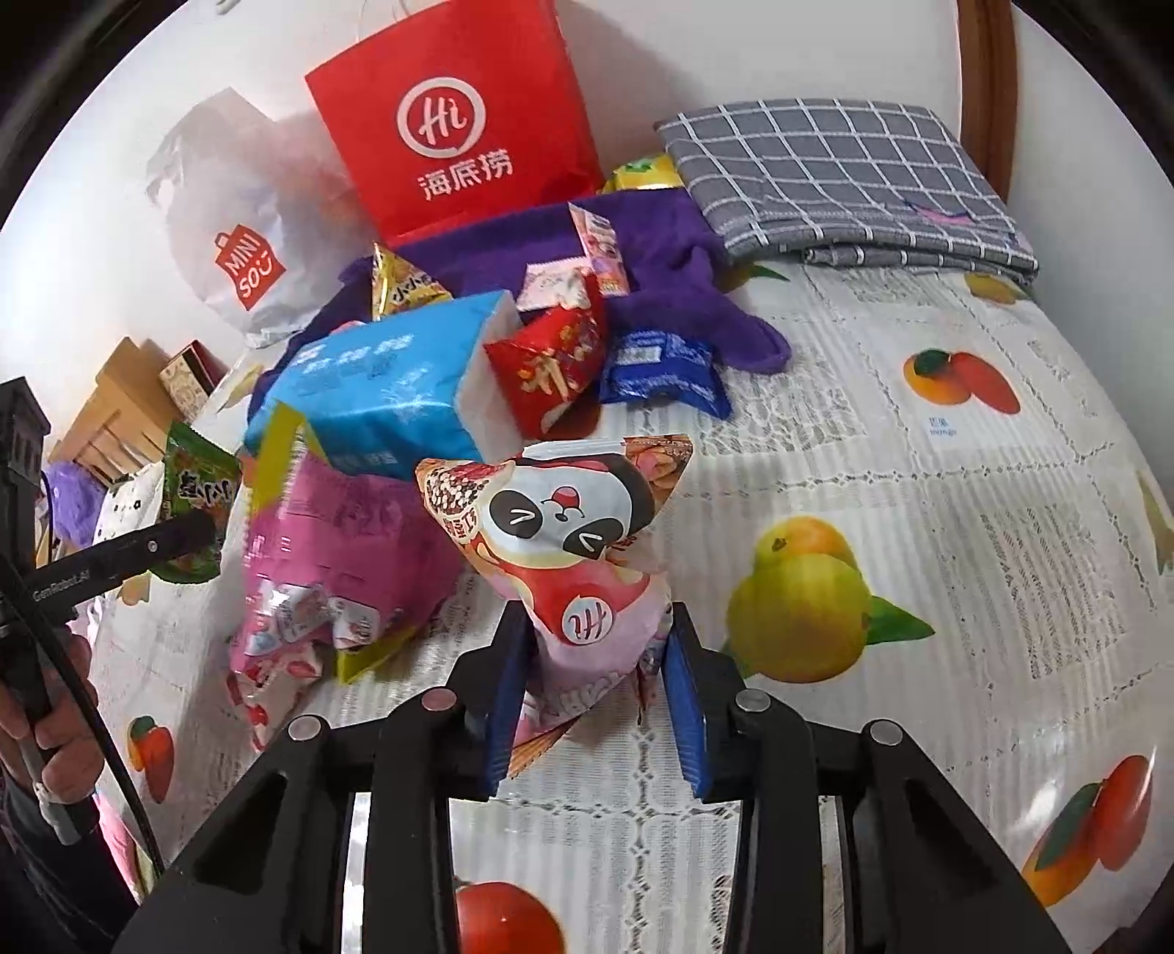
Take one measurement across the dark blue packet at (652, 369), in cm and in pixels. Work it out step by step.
Real span ≈ 5.5 cm
Edge pixels: (605, 363), (720, 379)
Apparent span = √((720 − 605)² + (379 − 363)²) = 116 px
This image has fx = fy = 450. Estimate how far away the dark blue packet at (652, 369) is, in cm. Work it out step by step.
Distance = focal length × real span / apparent span = 450 × 5.5 / 116 = 21.3 cm
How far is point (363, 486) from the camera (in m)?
0.155
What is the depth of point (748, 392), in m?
0.207
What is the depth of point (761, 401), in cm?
20.1
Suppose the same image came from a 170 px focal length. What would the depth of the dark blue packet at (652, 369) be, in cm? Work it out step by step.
Distance = focal length × real span / apparent span = 170 × 5.5 / 116 = 8.1 cm
